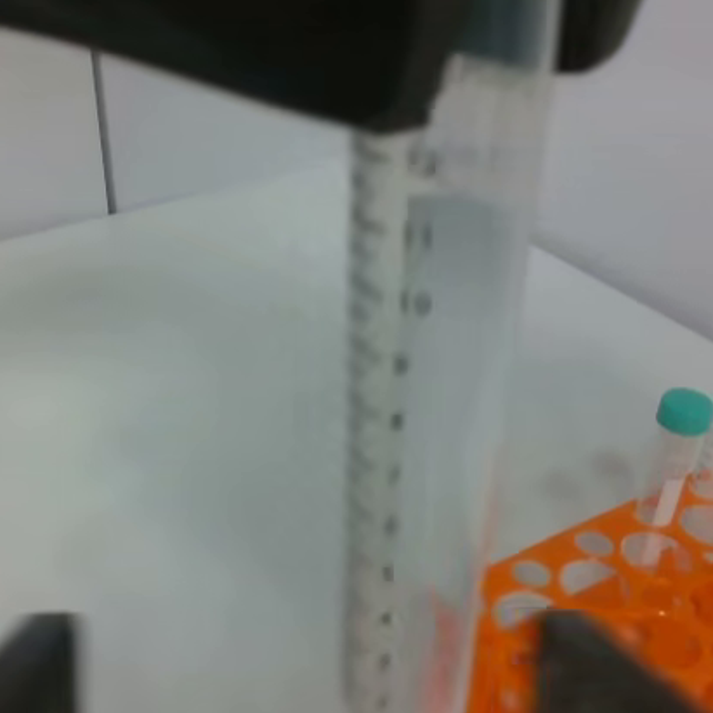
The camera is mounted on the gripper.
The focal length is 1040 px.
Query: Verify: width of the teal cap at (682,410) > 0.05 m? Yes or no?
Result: no
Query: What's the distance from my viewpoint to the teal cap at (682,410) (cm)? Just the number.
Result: 43.5
